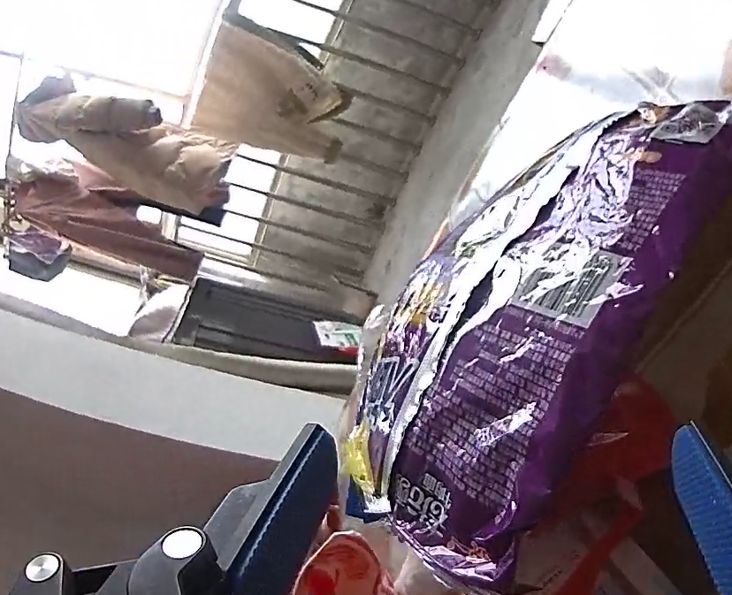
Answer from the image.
1. I'd like to know the distance between the surface at (46, 316) and the surface at (395, 86).
(A) 1.7 m
(B) 3.6 m
(C) 0.8 m
A
2. How far is the surface at (100, 517) from where the picture was taken?
(A) 3.2 m
(B) 1.6 m
(C) 0.8 m
B
3. Identify the one closer to the camera: the surface at (335, 18) or the surface at (46, 316).
(A) the surface at (335, 18)
(B) the surface at (46, 316)
B
4. what is distance between the surface at (214, 417) and the surface at (100, 517)
(A) 0.6 m
(B) 0.4 m
A
5. Is it the surface at (395, 86) or the surface at (214, 417) that's farther from the camera?
(A) the surface at (214, 417)
(B) the surface at (395, 86)
B
6. The surface at (127, 408) — depth?
(A) 1.4 m
(B) 3.1 m
A
7. The surface at (127, 408) is how far from the surface at (220, 57)?
(A) 1.5 m
(B) 2.9 m
(C) 5.6 m
A
